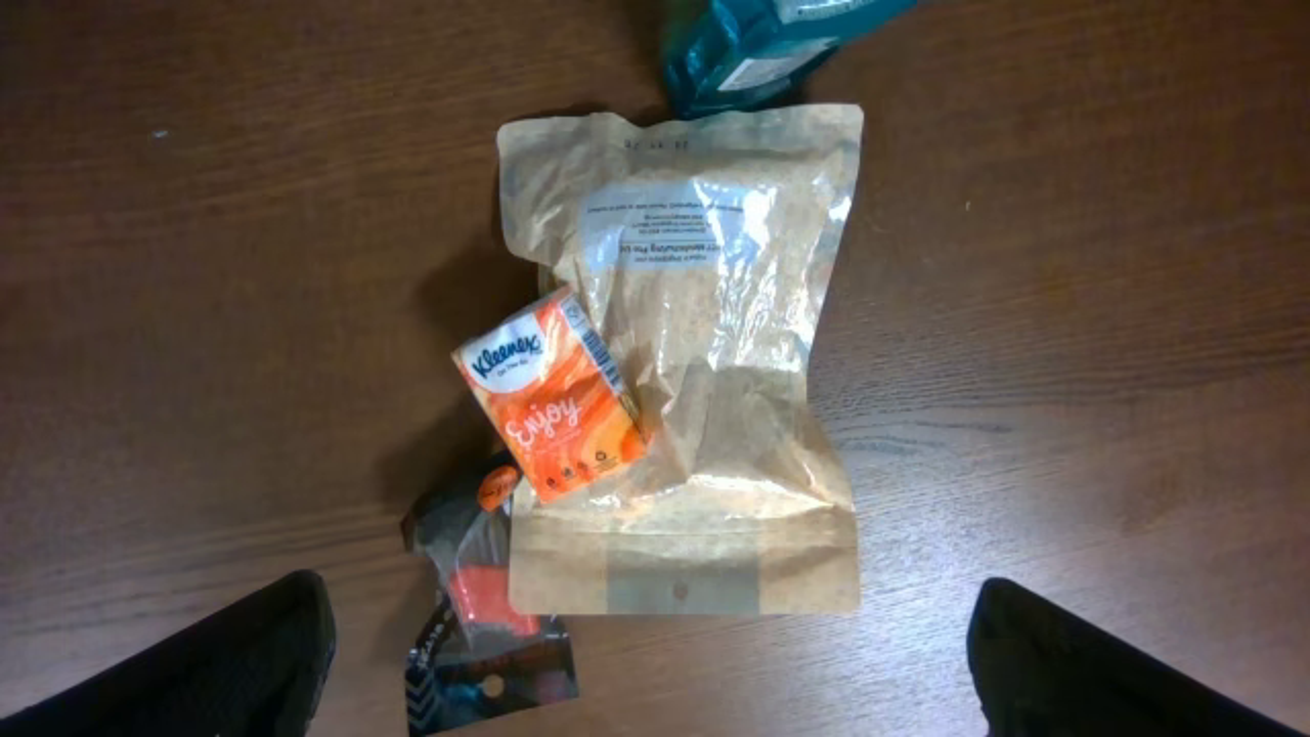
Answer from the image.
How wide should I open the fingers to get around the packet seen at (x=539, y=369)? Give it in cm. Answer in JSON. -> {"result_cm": 5.4}
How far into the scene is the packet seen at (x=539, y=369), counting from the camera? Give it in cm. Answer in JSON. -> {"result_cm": 26.1}
